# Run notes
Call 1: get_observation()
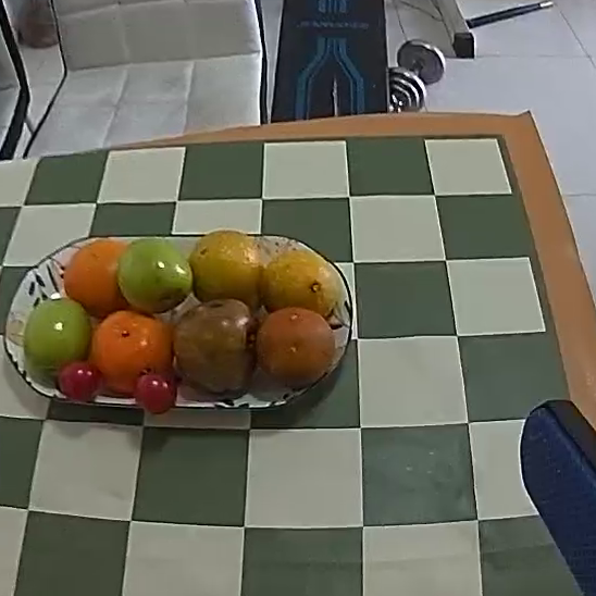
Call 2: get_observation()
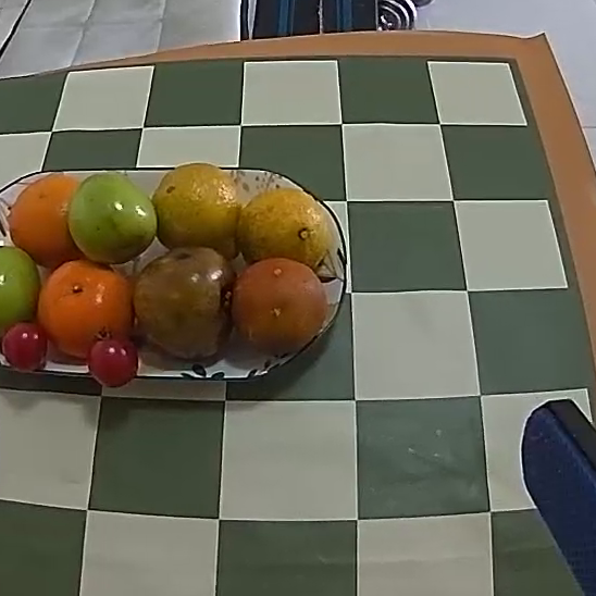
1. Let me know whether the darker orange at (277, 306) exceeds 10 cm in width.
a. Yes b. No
b
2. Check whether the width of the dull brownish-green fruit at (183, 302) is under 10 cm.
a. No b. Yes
b
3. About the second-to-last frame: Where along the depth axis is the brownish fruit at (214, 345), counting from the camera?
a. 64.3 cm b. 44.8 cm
b
